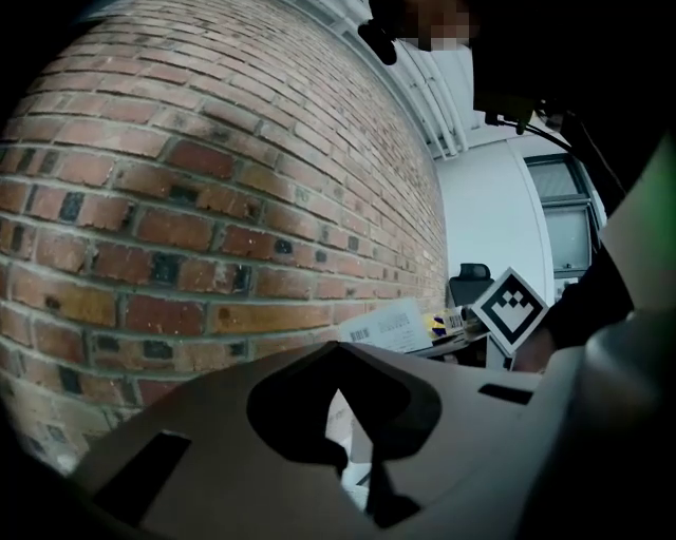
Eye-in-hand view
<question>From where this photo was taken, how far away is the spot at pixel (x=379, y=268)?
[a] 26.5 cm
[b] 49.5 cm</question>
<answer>b</answer>
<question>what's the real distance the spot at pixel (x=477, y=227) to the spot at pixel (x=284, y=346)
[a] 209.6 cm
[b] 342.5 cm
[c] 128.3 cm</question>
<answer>a</answer>
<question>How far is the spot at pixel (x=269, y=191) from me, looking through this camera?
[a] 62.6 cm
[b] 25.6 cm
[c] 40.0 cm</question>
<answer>b</answer>
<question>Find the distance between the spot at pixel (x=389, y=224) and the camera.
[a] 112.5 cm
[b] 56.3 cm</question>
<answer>b</answer>
